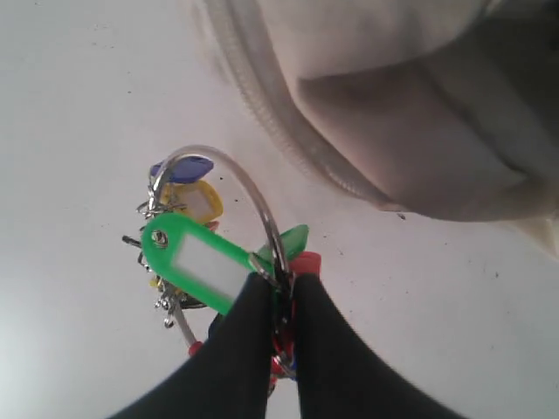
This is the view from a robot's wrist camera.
- point (122, 27) z-depth (metres): 0.259
- est. distance point (424, 295) to point (38, 206) (metres): 0.252
- measured depth of point (37, 112) (metres): 0.281
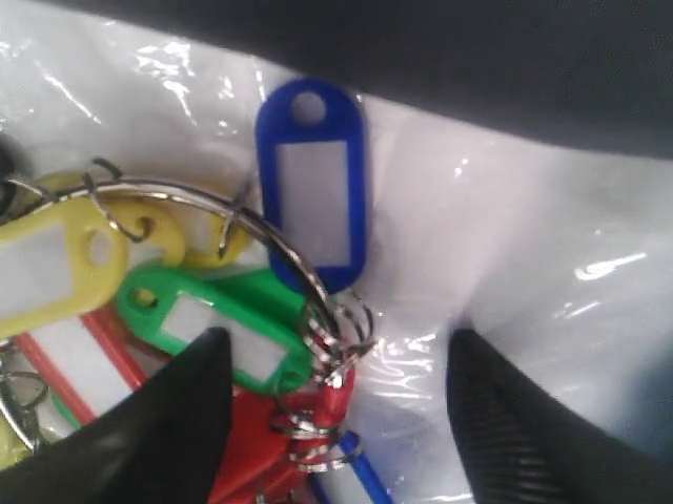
- point (565, 428) z-depth (metres): 0.077
- est. distance point (421, 246) to point (90, 446) (metres): 0.072
- measured depth of point (90, 446) (metres): 0.071
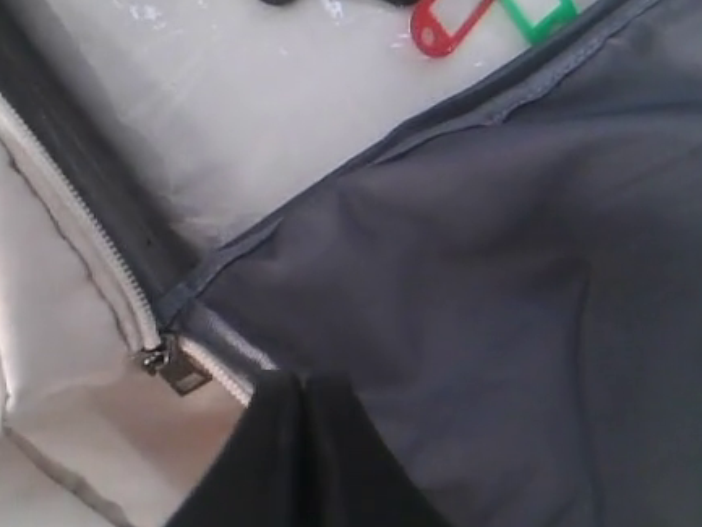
- point (313, 109) z-depth (metres): 0.308
- est. distance point (7, 26) to point (430, 64) (metres): 0.168
- measured depth of point (430, 64) (metres): 0.311
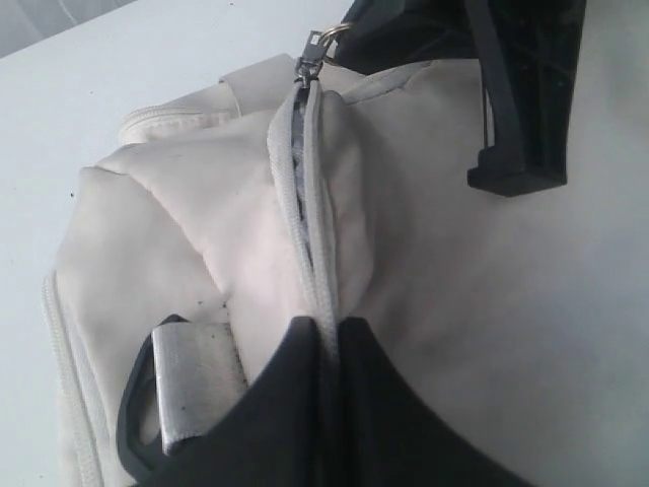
- point (80, 61) z-depth (metres): 0.459
- est. distance point (423, 461) to point (41, 213) (metres): 0.389
- measured depth of point (277, 360) (metres): 0.094
